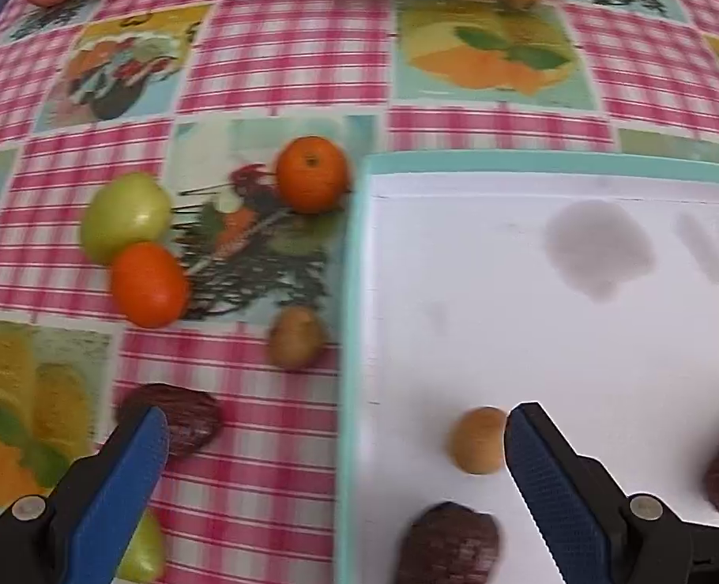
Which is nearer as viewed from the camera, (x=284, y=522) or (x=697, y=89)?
(x=284, y=522)

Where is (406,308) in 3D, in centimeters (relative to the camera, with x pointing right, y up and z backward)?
(2.0, -0.7, -21.0)

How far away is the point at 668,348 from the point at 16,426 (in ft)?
1.077

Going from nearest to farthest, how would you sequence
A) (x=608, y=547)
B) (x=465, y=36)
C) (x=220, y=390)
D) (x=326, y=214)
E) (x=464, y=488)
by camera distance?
(x=608, y=547)
(x=464, y=488)
(x=220, y=390)
(x=326, y=214)
(x=465, y=36)

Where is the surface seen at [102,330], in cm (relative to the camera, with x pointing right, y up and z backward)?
(-12.9, -2.0, -22.0)

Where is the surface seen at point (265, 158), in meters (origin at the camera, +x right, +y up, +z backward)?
(-0.049, 0.070, -0.246)

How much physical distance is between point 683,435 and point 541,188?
0.136 meters

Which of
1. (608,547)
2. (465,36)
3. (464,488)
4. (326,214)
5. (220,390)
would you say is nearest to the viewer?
(608,547)

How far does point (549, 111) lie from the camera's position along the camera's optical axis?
0.238 metres

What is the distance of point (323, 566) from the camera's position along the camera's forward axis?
0.177 meters

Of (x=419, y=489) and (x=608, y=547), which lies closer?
(x=608, y=547)

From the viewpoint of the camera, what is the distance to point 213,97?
0.261 meters

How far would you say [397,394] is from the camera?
197 millimetres

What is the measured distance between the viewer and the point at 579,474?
81mm

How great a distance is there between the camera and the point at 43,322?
22.3 centimetres

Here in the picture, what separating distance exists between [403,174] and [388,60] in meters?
0.092

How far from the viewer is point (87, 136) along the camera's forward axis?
0.265 meters

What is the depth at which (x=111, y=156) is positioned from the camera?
10.13 inches

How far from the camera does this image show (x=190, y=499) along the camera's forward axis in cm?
19.0

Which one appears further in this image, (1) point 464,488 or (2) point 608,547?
(1) point 464,488

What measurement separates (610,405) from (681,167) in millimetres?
121

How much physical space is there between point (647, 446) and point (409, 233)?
148 millimetres

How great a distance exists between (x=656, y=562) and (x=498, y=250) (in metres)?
0.171
